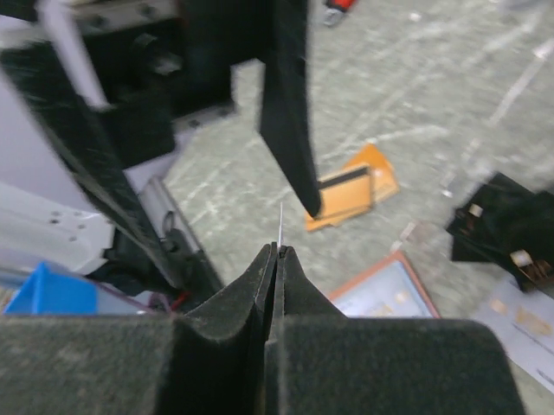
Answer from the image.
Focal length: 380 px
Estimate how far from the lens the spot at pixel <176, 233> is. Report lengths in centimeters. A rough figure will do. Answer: roughly 64 centimeters
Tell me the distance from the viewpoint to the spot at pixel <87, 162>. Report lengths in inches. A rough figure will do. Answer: roughly 6 inches
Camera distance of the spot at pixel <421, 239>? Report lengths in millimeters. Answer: roughly 358 millimeters
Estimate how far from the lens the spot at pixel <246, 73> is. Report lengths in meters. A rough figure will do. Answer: roughly 0.71 meters
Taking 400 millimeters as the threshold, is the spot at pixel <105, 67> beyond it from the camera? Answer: nope
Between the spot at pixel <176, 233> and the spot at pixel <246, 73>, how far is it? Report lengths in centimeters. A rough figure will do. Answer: roughly 32 centimeters
